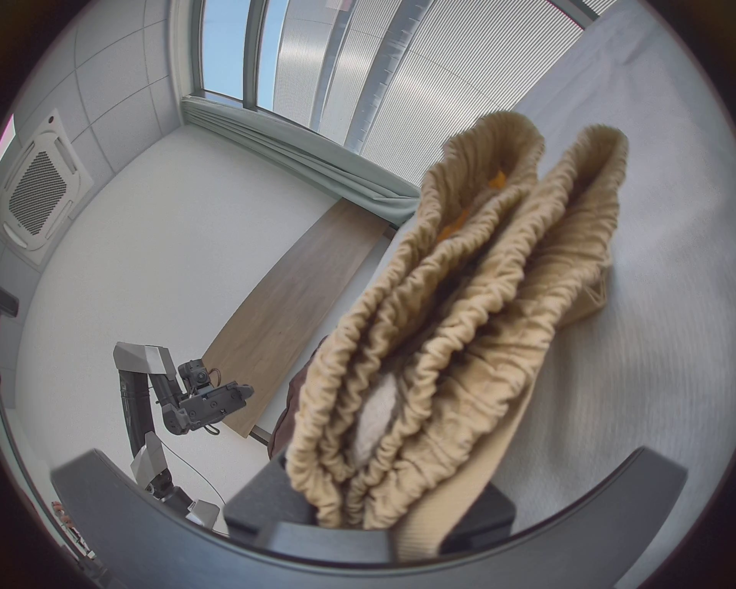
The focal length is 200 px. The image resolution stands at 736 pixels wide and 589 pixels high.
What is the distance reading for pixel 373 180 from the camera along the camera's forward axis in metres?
1.099

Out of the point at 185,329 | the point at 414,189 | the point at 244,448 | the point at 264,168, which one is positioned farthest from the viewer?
the point at 264,168

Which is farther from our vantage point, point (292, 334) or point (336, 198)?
point (336, 198)

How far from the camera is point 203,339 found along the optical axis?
811 millimetres

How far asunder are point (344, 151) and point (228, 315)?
3.668 ft

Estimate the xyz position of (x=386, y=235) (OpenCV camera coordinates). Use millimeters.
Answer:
(138, -409, 1322)

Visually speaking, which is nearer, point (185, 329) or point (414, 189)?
point (185, 329)

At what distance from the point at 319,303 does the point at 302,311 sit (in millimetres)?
99

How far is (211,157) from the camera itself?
45.02 inches

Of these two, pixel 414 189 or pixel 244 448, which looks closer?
pixel 244 448

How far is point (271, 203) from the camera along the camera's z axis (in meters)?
1.177

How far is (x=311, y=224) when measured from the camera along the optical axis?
47.65 inches

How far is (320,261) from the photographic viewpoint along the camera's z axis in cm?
110.9

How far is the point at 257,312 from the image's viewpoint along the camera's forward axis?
3.012 feet

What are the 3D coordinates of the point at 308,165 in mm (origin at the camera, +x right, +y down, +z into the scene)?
(-379, -850, 1131)

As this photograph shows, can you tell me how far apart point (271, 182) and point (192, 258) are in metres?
0.749

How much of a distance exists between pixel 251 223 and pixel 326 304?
2.322 ft

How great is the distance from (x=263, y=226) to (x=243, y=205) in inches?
9.00

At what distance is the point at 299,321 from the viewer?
0.963 meters

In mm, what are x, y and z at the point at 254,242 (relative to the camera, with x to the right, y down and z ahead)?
(-664, -314, 1060)

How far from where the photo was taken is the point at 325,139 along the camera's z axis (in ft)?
3.166

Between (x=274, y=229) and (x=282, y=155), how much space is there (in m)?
0.572

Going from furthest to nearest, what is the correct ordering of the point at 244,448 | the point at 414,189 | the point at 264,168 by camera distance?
the point at 264,168 > the point at 414,189 > the point at 244,448
